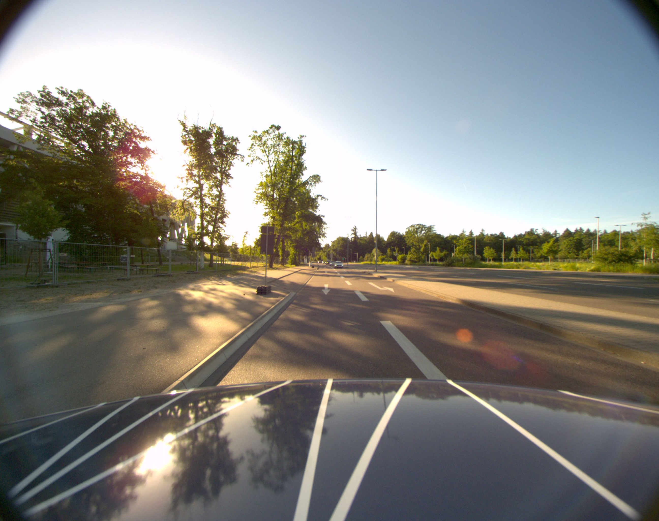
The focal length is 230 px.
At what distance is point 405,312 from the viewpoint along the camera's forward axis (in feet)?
23.5

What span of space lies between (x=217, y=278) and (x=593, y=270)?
3402 cm

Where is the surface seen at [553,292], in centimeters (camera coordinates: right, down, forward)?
(1006, 131, 1047)

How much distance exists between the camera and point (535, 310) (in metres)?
6.38

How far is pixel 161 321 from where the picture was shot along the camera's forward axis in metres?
5.80

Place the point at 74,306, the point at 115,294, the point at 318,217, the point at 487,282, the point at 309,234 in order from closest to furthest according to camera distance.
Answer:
the point at 74,306 → the point at 115,294 → the point at 487,282 → the point at 318,217 → the point at 309,234

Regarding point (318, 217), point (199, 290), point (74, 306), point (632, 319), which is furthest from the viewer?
point (318, 217)

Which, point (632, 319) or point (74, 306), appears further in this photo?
point (74, 306)

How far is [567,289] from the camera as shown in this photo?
11.2 metres

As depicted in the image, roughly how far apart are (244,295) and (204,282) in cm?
651

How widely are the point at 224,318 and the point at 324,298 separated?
4913 millimetres

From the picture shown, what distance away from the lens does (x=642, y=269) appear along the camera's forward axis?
18.8 metres

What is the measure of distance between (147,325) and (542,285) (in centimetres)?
1768

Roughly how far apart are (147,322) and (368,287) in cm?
1061

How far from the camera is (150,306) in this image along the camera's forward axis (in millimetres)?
7555

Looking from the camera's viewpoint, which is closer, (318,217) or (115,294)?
(115,294)

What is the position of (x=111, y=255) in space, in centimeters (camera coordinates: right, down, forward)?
(-2307, -82, 2434)

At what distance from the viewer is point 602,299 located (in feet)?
27.9

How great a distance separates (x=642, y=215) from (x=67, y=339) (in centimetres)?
5762

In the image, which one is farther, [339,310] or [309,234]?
[309,234]

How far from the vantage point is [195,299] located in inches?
361

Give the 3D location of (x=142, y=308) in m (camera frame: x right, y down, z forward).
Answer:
(-5.93, 1.42, 7.28)

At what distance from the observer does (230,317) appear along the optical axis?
6319mm
